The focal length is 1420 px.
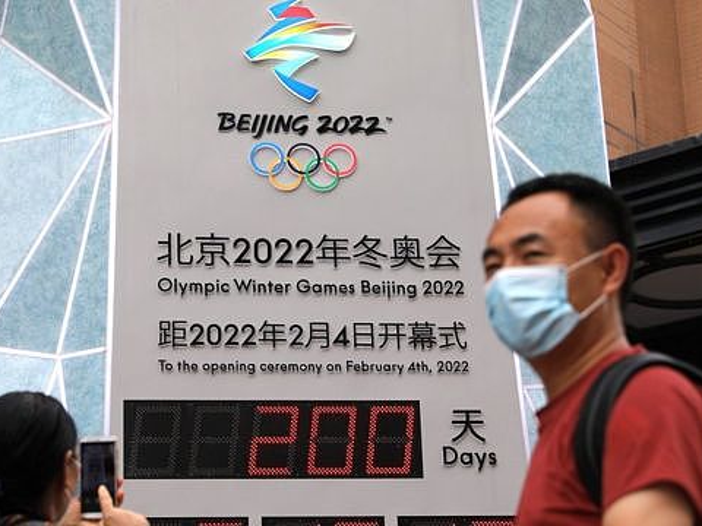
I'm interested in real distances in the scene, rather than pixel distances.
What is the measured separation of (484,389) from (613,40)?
782cm

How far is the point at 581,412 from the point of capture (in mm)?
2250

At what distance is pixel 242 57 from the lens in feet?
26.0

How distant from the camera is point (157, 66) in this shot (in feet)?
25.7

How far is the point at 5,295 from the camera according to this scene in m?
7.57

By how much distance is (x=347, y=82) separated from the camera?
8.00 meters

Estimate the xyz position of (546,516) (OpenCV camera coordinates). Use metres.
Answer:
(0.31, 0.40, 2.27)

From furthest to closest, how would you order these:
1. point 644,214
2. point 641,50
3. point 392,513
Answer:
point 641,50
point 644,214
point 392,513

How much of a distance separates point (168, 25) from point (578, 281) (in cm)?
580

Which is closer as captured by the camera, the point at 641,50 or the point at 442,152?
the point at 442,152

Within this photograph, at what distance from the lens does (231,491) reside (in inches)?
283

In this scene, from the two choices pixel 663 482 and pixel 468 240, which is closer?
pixel 663 482

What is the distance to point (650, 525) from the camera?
2052 mm

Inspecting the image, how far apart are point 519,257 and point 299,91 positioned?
5.56 metres

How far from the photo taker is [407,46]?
8.04 m

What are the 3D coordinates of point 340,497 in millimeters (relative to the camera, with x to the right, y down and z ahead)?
(-56, 1205, 7282)

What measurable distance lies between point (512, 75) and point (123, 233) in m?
2.38

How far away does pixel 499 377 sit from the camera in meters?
7.58

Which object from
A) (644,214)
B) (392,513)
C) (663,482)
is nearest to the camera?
(663,482)

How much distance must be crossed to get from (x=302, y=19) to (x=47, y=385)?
2491 millimetres

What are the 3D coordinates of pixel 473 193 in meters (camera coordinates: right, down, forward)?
(0.67, -0.38, 7.82)

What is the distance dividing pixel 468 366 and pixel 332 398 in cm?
76

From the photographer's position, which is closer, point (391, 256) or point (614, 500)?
point (614, 500)
